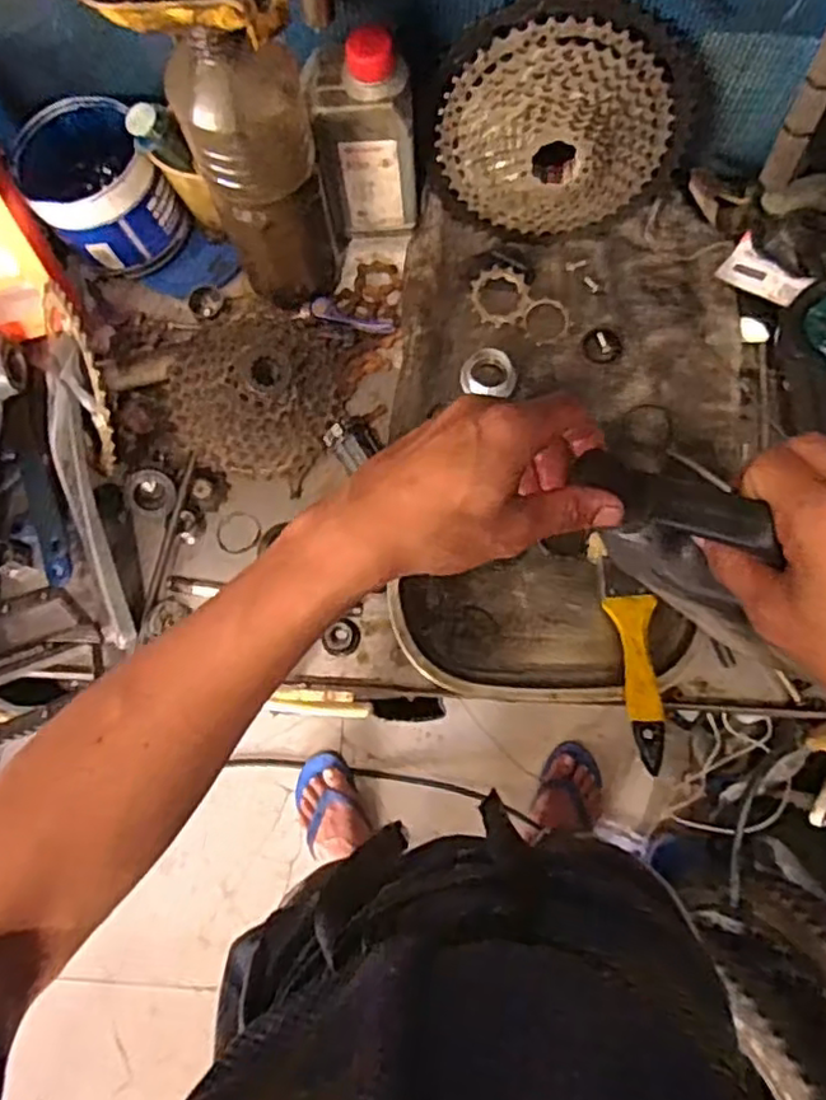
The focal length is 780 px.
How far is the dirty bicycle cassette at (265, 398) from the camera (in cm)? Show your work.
Opposite edges: (162, 398), (343, 398)
Real size ~ 13.7 cm
Size in pixels = 343 - 162 = 181 px
Depth = focal length * real size / size in pixels = 780 * 13.7 / 181 = 59.0 cm
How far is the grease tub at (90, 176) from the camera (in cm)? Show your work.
Opposite edges: (48, 105), (147, 273)
Real size ~ 15.5 cm
Size in pixels = sqrt((147 - 48)**2 + (273 - 105)**2) = 195 px
Depth = focal length * real size / size in pixels = 780 * 15.5 / 195 = 62.0 cm
